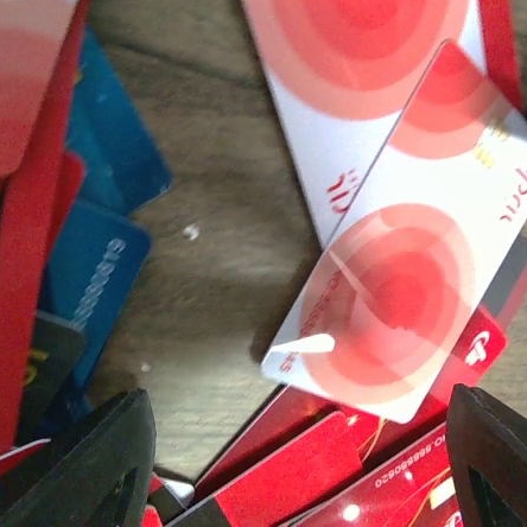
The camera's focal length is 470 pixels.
(1) From the camera's view, the pink-white card at pixel 442,205 is not on which side of the red VIP card at pixel 30,189: right or left?
Options: left | right
Solution: left
(2) Annotating this image, I draw a line starting at the red VIP card at pixel 30,189 and ending at the gripper. Does it head right or left?
Options: left | right
Solution: right
